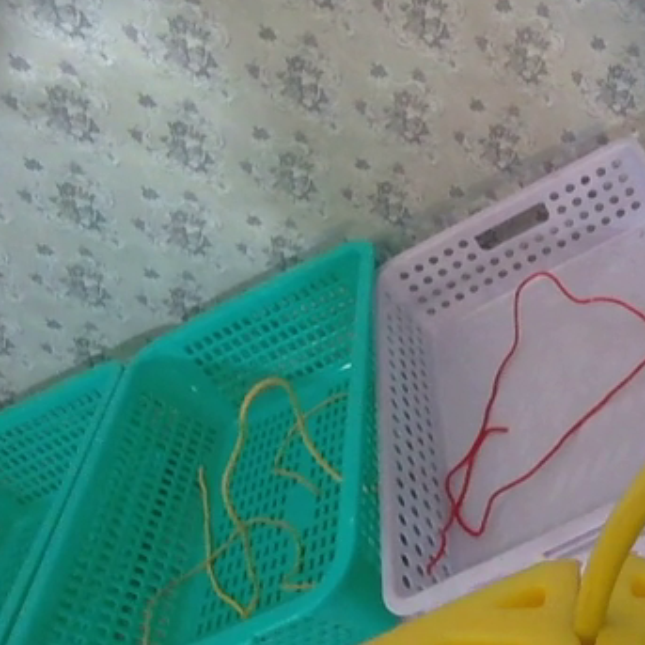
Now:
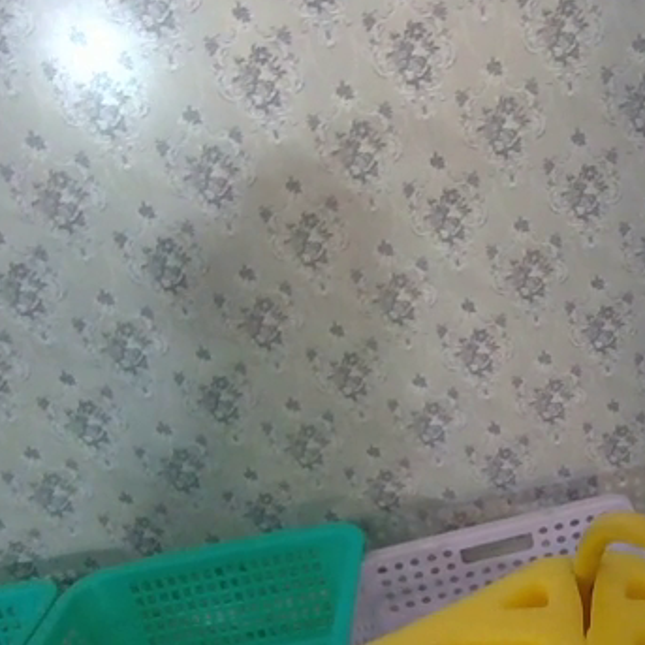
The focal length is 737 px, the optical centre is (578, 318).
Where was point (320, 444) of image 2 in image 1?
[306, 170]
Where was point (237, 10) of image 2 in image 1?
out of view
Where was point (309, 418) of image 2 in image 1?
[282, 144]
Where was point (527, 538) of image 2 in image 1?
[540, 209]
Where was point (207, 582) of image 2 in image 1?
[249, 328]
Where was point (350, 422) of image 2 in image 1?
[325, 137]
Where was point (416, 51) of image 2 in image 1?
out of view
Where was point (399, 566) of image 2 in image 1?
[420, 268]
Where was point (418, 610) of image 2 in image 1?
[455, 308]
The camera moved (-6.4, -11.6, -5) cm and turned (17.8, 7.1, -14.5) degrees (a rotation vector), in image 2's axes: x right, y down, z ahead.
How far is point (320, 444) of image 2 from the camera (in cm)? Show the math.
Match in image 1: (306, 170)
Lens distortion: small
Corrected for the turn = (306, 170) rotated by (-17.8, -7.1, 14.5) degrees = (225, 321)
Shift in y = 321 - 444 = -123 px
Pixels from centre = 321 - 318 = 3 px
Depth = (focal length * move down - pixels from centre * move ahead) / shift = (737 * (-11.6) - 3 * (-5)) / (-123) = (-8549.2 - (-15)) / (-123) = -8534.2 / (-123) = 69.4 cm
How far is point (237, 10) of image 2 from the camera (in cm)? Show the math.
Match in image 1: out of view, so can't triangulate
Depth by eye: about 52.8 cm
